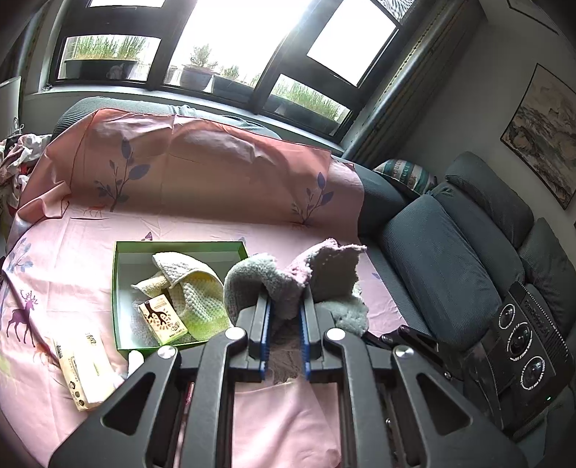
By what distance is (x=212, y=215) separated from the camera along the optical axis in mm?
585

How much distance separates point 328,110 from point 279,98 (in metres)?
0.378

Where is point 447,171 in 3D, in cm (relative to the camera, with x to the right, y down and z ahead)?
(82.3, -32.4, 91.1)

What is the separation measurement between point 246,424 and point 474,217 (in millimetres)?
1137

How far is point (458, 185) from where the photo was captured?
0.868 metres

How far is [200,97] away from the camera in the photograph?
956 mm

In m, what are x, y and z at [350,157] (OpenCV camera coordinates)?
(0.387, -0.471, 1.295)

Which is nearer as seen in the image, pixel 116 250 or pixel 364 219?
pixel 116 250

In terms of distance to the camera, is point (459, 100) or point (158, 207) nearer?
point (158, 207)

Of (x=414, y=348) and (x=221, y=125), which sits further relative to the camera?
(x=221, y=125)

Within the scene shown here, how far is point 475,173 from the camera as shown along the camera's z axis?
2.606 ft

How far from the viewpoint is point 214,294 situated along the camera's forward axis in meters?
0.376

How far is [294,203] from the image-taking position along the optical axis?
708 millimetres

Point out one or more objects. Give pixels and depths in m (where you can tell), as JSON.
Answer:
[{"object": "pink sheet", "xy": [105, 251], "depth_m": 0.349}, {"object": "big window", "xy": [233, 39]}, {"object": "green box", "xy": [119, 288], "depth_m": 0.322}, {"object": "cream knit cloth", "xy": [192, 284], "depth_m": 0.338}, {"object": "small carton", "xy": [162, 319], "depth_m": 0.286}]

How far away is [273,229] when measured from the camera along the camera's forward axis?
0.663 m

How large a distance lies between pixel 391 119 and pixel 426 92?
0.341 m

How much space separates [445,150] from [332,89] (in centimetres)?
79.6

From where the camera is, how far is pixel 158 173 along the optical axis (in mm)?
486
